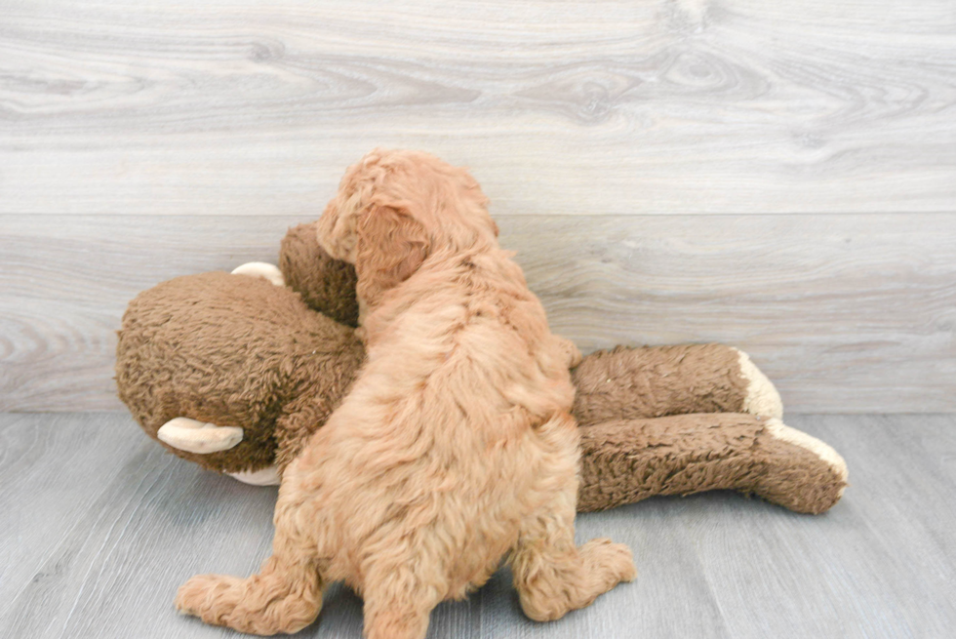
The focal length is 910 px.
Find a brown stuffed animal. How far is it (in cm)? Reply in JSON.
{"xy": [306, 361], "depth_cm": 78.3}
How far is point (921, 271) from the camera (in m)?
0.931
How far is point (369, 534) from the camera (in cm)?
64.9
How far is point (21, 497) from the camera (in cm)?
86.9
